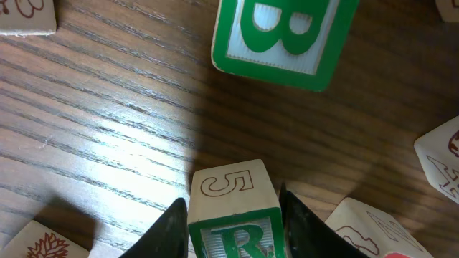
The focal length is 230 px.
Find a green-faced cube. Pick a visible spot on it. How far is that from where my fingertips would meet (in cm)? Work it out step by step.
Where the fingertips would meet: pixel (226, 213), depth ≈ 9.5 cm
Green-faced cube: pixel (234, 215), depth ≈ 7.4 cm
Ahead = object depth - fingertip depth = 7.4 - 9.5 = -2.1 cm
Right of the fingertips ≈ 0.3 cm
Down from the fingertips ≈ -0.7 cm
Total distance = √(ahead² + right² + down²) = √((-2.1)² + 0.3² + (-0.7)²) = 2.2 cm
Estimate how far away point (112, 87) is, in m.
0.084
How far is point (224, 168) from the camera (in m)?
0.097
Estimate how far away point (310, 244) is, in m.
0.058
